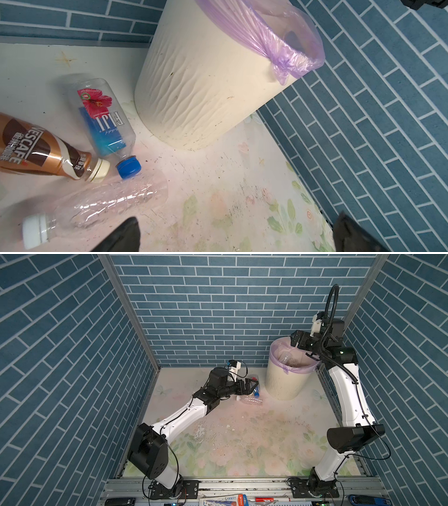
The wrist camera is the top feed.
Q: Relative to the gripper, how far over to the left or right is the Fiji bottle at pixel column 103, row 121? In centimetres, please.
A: Left 20.0 cm.
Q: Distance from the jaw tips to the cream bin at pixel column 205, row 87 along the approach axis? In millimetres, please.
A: 215 mm.
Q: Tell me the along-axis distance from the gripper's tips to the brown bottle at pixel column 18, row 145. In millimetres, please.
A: 131 mm.
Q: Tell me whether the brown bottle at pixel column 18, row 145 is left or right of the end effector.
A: Left.
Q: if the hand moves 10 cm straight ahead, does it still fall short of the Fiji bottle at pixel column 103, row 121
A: Yes.
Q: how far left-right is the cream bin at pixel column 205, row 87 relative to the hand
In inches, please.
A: Left 1.6 in.
